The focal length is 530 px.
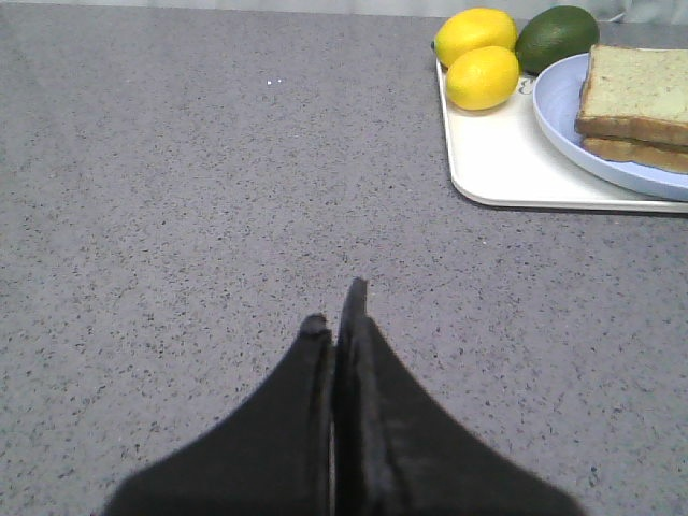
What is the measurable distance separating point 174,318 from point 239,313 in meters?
0.04

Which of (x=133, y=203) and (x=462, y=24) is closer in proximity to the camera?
(x=133, y=203)

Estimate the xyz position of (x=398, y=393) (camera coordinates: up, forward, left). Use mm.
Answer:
(-26, 86, -9)

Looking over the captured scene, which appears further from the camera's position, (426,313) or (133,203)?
(133,203)

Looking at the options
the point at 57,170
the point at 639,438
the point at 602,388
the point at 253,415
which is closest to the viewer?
the point at 253,415

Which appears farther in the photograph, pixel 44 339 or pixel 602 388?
pixel 44 339

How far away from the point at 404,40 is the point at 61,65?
1.290ft

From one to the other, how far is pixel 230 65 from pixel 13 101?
0.22 metres

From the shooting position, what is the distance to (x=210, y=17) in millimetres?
685

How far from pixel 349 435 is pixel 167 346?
0.875 feet

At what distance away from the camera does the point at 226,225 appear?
409 mm

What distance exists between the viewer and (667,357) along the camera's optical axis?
324 mm

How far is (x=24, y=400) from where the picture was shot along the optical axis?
11.99 inches

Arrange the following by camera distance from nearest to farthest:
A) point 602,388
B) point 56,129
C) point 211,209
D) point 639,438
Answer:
point 639,438 → point 602,388 → point 211,209 → point 56,129

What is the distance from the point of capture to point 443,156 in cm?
47.2

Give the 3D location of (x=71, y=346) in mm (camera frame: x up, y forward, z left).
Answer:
(-70, 330, 170)

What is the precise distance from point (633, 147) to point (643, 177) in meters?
0.05

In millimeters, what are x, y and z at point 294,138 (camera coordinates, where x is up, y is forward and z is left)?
(90, 492, 48)

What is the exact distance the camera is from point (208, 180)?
1.471 feet

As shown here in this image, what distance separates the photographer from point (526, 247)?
39.0 cm

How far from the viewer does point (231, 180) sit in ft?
1.47

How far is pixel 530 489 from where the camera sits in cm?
6.1

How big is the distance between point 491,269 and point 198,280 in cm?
20.7
